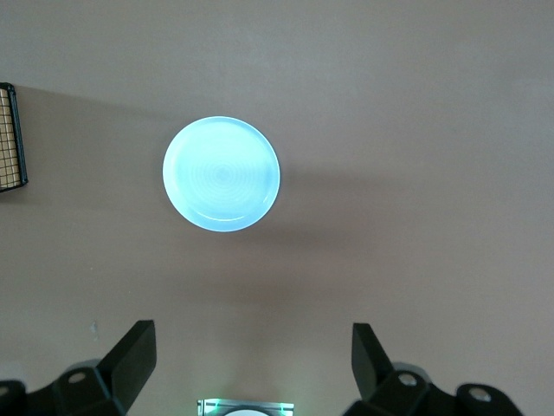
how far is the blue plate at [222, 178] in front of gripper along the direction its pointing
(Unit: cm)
39.6 centimeters.
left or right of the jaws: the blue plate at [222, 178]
Left.
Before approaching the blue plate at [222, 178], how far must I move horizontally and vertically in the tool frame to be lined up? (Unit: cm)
Left 7.9 centimeters, then up 6.6 centimeters.
